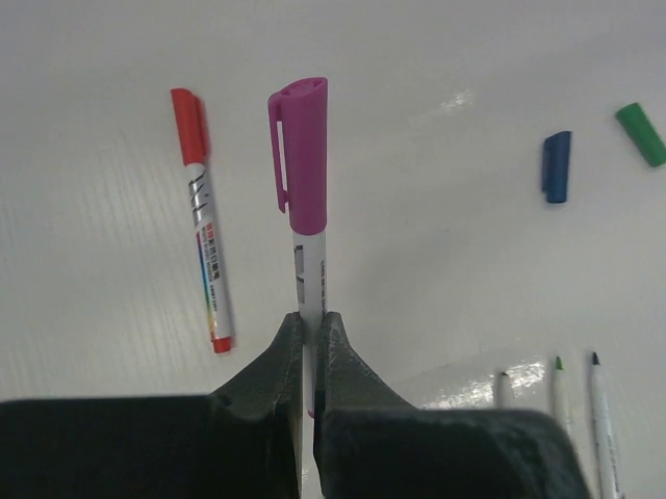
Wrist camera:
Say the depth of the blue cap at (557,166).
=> 23.3 centimetres
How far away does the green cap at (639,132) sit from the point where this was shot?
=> 24.0 centimetres
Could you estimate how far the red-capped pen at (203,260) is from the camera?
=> 21.1 centimetres
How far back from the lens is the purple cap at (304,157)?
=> 10.2 centimetres
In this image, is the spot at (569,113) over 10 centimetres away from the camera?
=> Yes
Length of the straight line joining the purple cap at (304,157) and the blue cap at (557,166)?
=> 19.0 centimetres
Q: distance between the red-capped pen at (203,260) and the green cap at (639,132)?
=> 26.5 centimetres
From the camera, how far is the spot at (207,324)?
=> 21.6 centimetres
